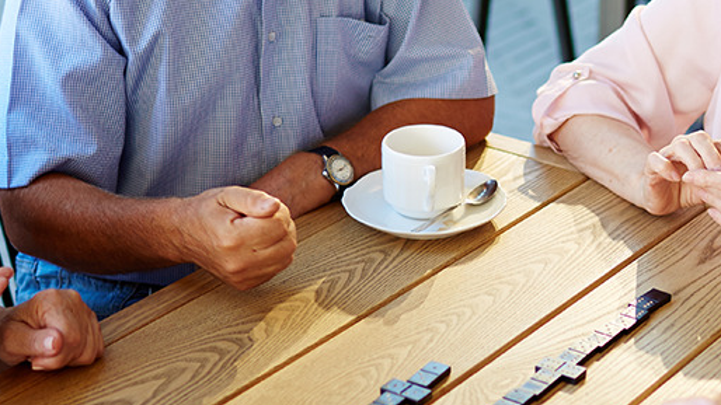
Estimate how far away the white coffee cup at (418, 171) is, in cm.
174.3
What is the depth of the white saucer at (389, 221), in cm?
178.3
